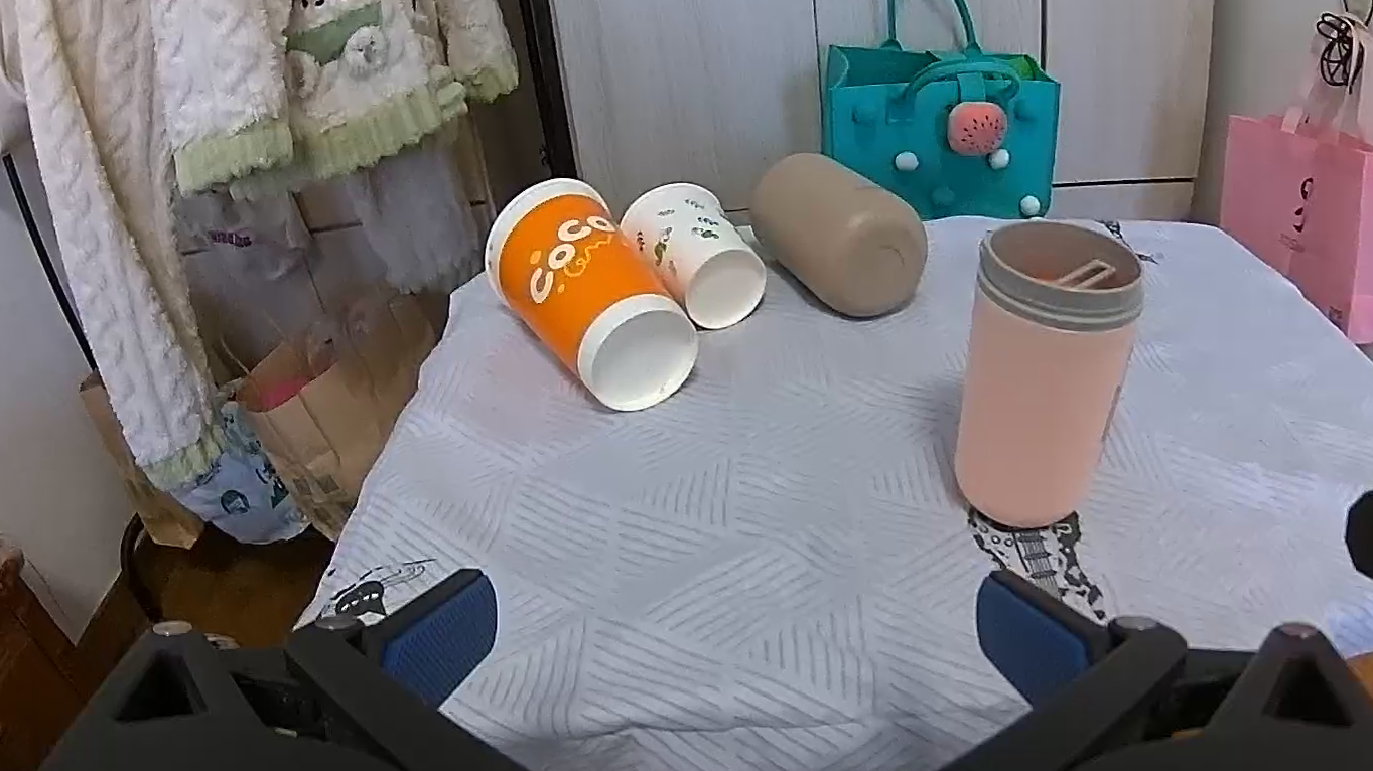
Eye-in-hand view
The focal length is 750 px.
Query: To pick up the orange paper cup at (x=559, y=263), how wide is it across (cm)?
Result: Maybe 6.6 cm.
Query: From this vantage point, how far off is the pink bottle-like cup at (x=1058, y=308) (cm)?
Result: I'd say 22.4 cm.
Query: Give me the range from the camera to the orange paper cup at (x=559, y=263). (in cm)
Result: About 37.7 cm.
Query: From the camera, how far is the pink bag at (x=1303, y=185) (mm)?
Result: The camera is 769 mm from the pink bag at (x=1303, y=185).
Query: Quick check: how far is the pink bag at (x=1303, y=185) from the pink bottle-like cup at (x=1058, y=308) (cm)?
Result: Estimated: 90.4 cm.
